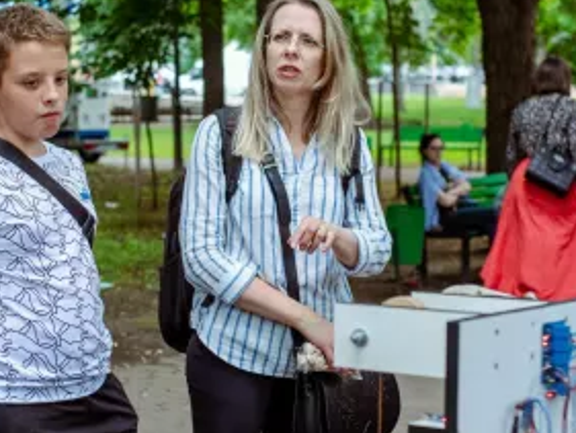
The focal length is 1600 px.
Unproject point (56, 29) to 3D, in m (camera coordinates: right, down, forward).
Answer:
(-0.58, -0.46, 4.00)

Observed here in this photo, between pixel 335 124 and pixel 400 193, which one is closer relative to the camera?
pixel 335 124

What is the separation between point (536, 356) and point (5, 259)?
1616 mm

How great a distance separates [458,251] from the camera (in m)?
15.9

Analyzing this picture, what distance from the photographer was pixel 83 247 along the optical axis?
4.02 metres

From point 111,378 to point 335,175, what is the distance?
81 cm

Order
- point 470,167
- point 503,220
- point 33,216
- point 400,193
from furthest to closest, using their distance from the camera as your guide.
point 470,167 > point 400,193 > point 503,220 > point 33,216

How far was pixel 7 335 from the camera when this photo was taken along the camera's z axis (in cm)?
389

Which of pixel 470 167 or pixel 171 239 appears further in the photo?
pixel 470 167

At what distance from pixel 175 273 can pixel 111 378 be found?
0.33 m

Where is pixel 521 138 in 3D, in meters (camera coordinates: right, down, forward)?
(1.61, -0.54, 11.06)

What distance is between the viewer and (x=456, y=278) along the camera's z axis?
14.2 meters

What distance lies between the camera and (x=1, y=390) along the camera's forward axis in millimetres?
3885

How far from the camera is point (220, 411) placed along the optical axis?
4.16 meters

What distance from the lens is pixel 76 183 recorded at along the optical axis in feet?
13.5

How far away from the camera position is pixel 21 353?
12.8ft

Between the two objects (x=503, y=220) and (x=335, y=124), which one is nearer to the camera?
(x=335, y=124)

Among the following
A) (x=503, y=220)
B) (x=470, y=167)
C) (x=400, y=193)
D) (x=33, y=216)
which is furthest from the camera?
(x=470, y=167)

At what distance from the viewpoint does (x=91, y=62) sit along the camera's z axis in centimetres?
1940

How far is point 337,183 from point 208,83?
1434cm

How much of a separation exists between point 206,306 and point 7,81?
80 cm

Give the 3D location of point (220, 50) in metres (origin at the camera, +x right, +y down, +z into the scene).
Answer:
(-0.79, -1.93, 18.64)

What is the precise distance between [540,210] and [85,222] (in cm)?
732
